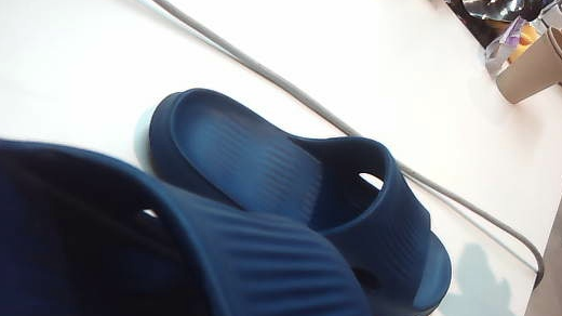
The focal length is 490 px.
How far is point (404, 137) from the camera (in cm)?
55.2
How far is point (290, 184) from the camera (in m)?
0.379
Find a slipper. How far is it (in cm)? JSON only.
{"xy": [213, 148], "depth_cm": 34.9}
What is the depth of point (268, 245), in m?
0.122
